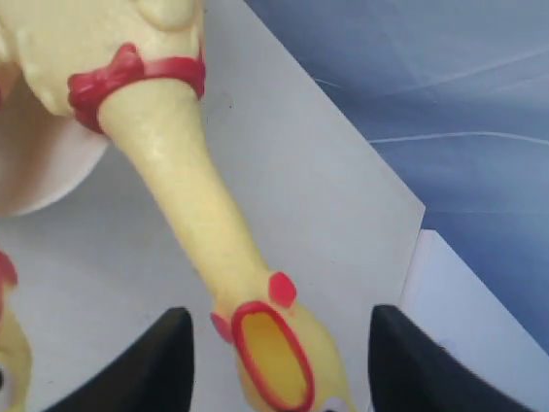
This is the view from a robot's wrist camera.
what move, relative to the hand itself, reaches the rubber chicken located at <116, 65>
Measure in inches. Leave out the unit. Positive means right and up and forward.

(-2.2, 2.4, 2.7)

